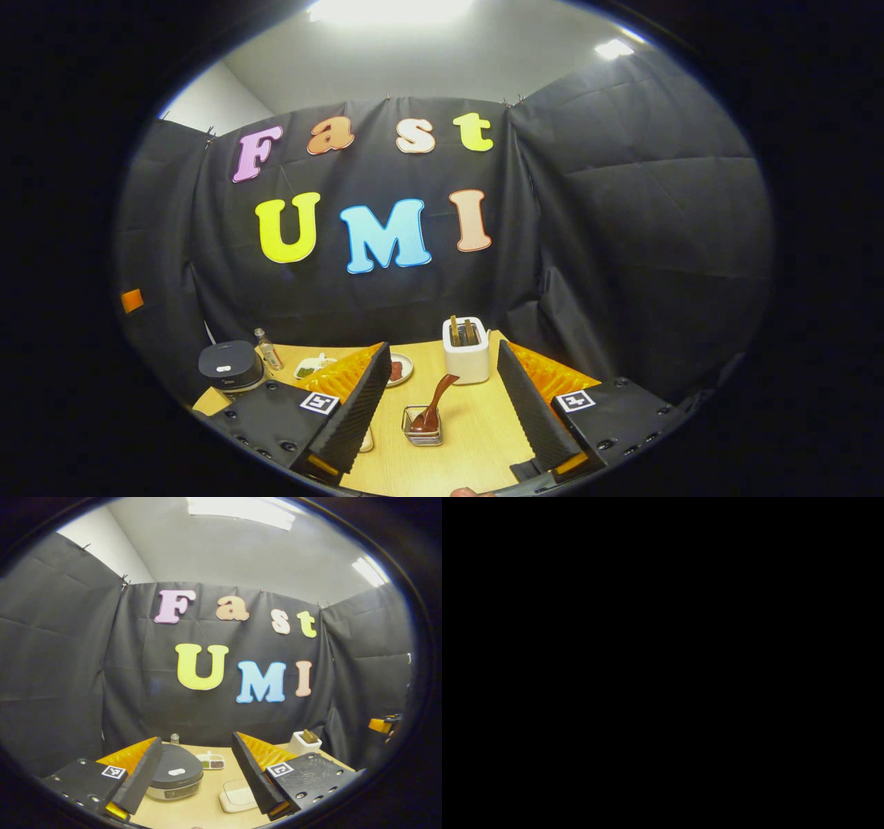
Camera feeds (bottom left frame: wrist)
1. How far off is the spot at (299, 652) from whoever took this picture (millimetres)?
That's 1110mm.
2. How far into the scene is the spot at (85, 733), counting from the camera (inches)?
20.5in from the camera.
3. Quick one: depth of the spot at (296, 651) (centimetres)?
About 110.9cm.
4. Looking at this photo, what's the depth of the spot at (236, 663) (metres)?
Roughly 1.037m.
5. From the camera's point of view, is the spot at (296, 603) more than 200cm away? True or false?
false
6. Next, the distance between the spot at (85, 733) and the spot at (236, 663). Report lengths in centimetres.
About 118.1cm apart.
